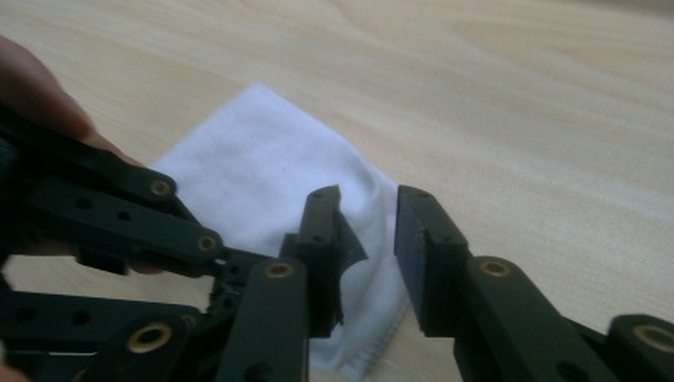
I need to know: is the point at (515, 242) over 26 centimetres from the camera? nope
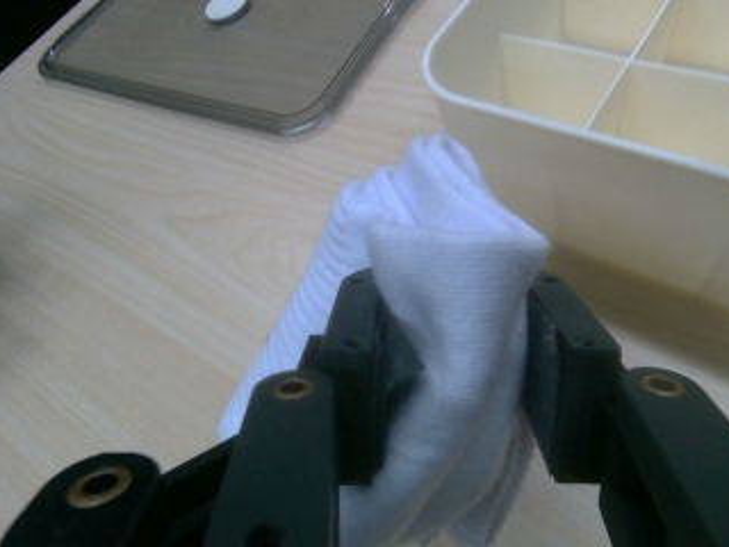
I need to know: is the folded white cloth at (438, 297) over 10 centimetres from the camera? nope
